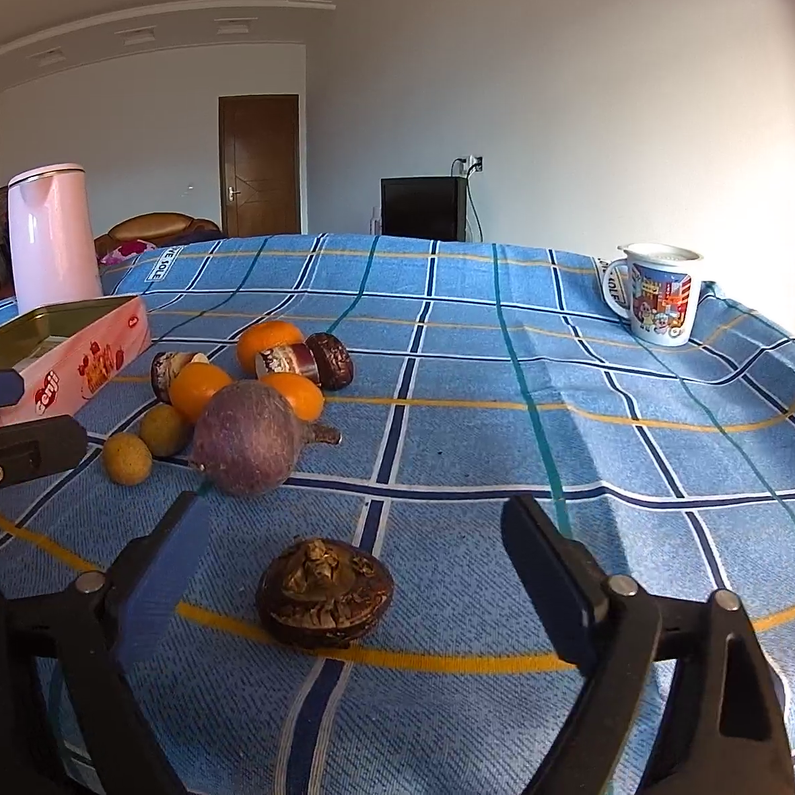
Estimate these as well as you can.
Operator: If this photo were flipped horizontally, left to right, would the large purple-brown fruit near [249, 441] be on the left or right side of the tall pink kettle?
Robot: left
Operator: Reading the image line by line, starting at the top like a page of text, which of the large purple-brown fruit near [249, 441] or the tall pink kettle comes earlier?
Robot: the tall pink kettle
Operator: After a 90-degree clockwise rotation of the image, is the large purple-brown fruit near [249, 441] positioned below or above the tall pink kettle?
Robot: below
